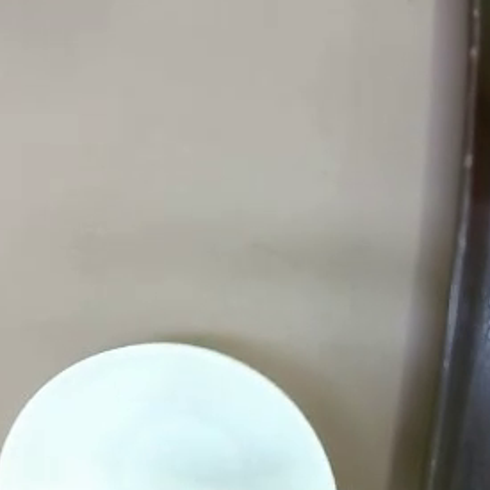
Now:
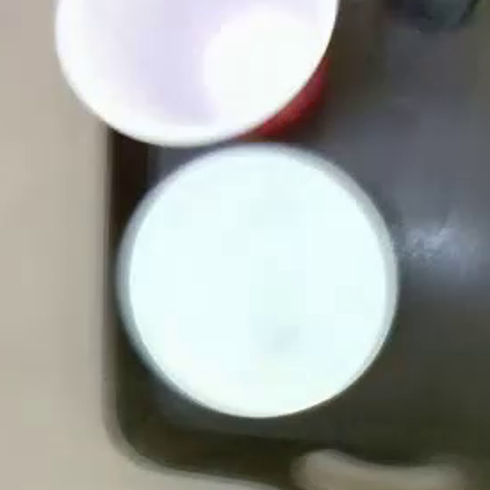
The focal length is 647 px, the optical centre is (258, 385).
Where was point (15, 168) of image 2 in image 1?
[236, 200]
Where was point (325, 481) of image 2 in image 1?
out of view
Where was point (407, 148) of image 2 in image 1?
out of view
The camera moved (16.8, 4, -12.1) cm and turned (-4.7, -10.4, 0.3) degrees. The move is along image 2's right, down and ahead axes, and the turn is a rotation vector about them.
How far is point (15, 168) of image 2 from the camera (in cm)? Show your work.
In image 1: (236, 200)
Lens distortion: too large to triangulate
Estimated depth: about 33.4 cm
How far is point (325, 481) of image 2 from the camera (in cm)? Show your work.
In image 1: out of view, so can't triangulate
Estimated depth: about 33.5 cm
